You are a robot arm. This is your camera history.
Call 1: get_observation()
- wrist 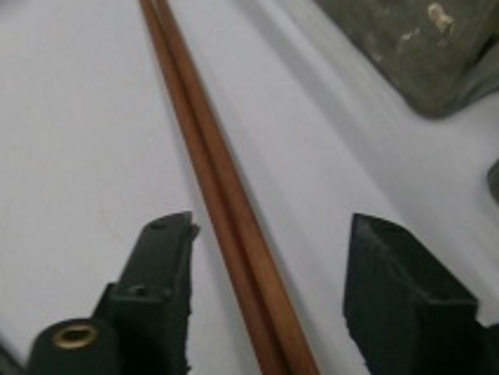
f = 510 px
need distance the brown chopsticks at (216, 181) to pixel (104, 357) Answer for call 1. 0.119 metres
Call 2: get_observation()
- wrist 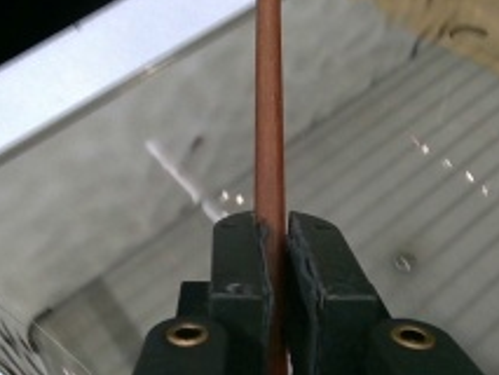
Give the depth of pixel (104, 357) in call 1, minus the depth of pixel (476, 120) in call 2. -0.168 metres
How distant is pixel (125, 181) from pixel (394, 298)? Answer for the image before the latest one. 0.124 metres
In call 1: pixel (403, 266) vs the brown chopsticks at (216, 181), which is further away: The brown chopsticks at (216, 181)
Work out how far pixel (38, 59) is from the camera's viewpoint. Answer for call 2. 0.286 metres
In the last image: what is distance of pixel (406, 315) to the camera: 0.180 metres
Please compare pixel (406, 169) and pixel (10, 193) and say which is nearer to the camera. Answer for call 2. Pixel (10, 193)
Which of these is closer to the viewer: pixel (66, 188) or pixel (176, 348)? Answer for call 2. Pixel (176, 348)
